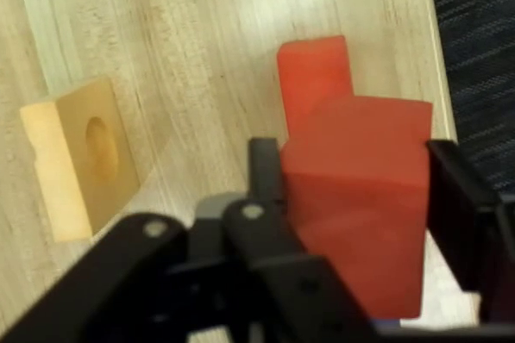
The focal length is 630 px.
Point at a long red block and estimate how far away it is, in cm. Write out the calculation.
Location: (313, 59)
Edges: (281, 89), (351, 78)
Size in pixels = √((351 - 281)² + (89 - 78)²) = 71 px
Real size ≈ 3.7 cm
Distance = focal length · real size / size in pixels = 630 · 3.7 / 71 = 32.8 cm
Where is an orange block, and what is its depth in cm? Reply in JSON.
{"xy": [355, 165], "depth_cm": 16.0}
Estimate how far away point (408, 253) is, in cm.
15.5
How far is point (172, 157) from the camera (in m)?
0.392
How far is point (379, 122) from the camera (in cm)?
18.2
